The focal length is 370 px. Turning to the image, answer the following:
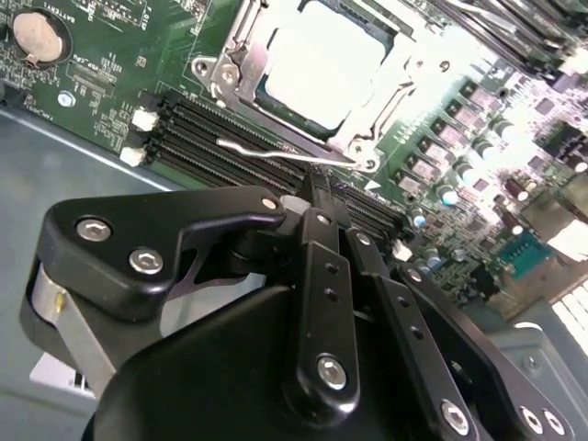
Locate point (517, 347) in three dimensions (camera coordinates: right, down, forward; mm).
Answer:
(112, 64, 179)

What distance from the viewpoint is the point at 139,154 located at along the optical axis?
17.3cm

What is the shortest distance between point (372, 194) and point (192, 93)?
106 millimetres

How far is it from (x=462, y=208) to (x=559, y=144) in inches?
2.11

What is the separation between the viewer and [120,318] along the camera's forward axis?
0.228 ft

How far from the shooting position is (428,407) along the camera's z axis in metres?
0.064

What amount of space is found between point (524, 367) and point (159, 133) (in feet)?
0.672

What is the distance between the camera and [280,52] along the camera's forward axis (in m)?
0.154

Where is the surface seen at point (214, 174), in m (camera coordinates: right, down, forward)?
(-0.041, -0.024, 0.193)

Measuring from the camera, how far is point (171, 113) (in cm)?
16.9

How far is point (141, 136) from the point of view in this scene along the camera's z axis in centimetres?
16.7

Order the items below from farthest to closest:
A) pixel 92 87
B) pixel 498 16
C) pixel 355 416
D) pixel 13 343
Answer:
pixel 92 87 → pixel 498 16 → pixel 13 343 → pixel 355 416

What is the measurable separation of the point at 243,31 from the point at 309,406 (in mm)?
145

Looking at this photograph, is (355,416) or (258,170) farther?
(258,170)

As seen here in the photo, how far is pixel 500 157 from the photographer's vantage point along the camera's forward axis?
0.606ft

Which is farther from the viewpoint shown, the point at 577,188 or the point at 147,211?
the point at 577,188

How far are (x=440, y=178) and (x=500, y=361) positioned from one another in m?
0.119

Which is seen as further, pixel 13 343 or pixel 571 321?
pixel 571 321

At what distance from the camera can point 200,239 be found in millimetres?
92

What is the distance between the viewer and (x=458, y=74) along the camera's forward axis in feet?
0.536

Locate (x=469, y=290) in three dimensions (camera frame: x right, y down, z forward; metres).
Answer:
(0.113, 0.046, 0.231)

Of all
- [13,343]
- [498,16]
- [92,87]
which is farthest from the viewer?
[92,87]

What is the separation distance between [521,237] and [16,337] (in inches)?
9.37
